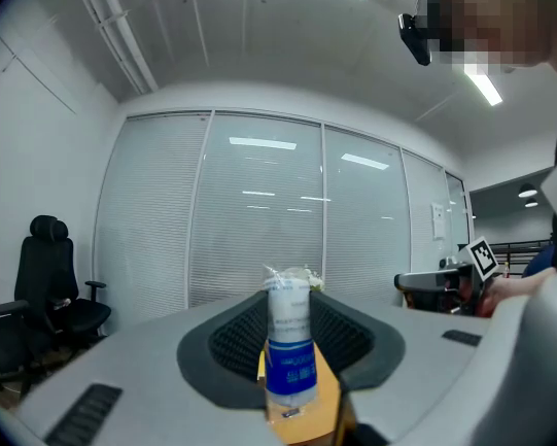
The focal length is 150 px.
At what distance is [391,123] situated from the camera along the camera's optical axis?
1.587m

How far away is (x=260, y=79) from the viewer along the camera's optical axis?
137.5 centimetres

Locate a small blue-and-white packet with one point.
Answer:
(290, 351)

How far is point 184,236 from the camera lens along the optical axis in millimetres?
1145

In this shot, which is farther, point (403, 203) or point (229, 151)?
point (403, 203)

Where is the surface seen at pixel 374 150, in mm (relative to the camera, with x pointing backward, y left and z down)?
(-1480, -1079, -812)

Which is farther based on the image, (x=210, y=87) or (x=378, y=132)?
(x=378, y=132)

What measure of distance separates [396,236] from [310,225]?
1.002 meters

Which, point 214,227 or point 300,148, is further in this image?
point 300,148

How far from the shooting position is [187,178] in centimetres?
119.4

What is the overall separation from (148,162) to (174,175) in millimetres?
342

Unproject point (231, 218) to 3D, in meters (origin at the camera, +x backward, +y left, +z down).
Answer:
(-1.222, 0.381, -0.032)

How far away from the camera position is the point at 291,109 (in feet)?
4.535

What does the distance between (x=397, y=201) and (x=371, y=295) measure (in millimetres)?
1048

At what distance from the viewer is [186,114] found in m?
1.248

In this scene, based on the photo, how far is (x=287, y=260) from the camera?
4.083ft

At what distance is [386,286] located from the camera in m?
1.335

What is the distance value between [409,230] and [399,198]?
381 mm
